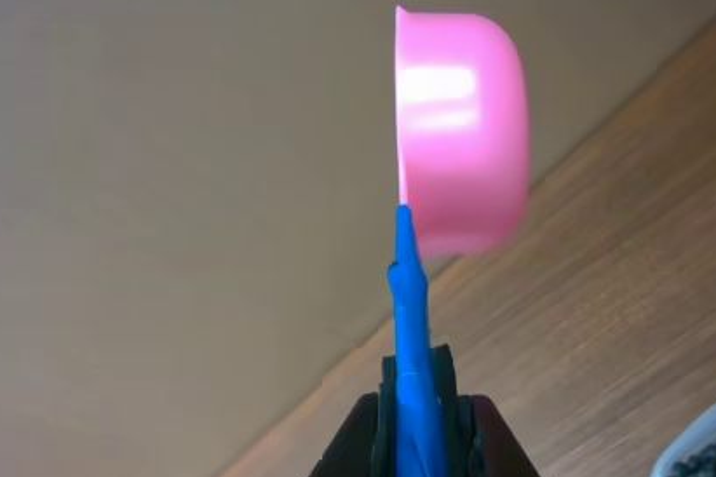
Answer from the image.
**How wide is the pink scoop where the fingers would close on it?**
~3.3 centimeters

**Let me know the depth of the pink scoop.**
~13.6 centimeters

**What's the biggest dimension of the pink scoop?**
~6.3 centimeters

